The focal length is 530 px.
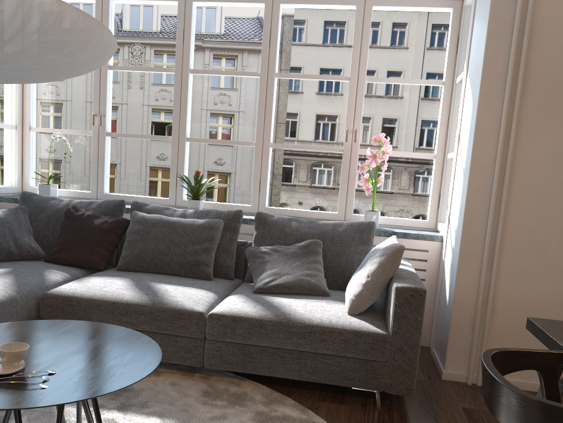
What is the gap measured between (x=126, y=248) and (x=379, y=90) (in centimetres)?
5583

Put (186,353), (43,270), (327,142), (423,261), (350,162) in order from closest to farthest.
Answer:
1. (186,353)
2. (43,270)
3. (423,261)
4. (350,162)
5. (327,142)

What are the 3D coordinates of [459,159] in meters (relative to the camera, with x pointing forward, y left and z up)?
(3.41, -1.13, 0.33)

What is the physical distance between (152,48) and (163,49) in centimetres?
135

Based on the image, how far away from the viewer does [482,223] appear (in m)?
3.05

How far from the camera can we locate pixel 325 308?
289cm

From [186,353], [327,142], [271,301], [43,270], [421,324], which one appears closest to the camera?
[421,324]

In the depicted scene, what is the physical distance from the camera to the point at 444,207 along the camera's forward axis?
13.2 metres

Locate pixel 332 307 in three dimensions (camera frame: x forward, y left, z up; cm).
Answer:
(291, -28, -54)

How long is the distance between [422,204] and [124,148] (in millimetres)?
34411

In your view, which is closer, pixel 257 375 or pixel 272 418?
pixel 272 418

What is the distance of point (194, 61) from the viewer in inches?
2379

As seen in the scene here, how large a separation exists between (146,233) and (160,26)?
62129 mm

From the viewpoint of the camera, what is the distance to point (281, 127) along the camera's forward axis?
58.8 m

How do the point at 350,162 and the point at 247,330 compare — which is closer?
the point at 247,330

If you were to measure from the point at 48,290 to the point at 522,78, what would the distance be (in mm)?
2908

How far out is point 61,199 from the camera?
386cm

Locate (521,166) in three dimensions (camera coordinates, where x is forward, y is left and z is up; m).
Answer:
(3.01, -1.35, 0.25)

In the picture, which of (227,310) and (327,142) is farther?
(327,142)

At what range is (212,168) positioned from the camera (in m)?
60.7

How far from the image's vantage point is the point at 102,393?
1511 millimetres

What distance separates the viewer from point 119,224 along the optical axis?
11.8 feet

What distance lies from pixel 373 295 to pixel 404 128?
5520 cm
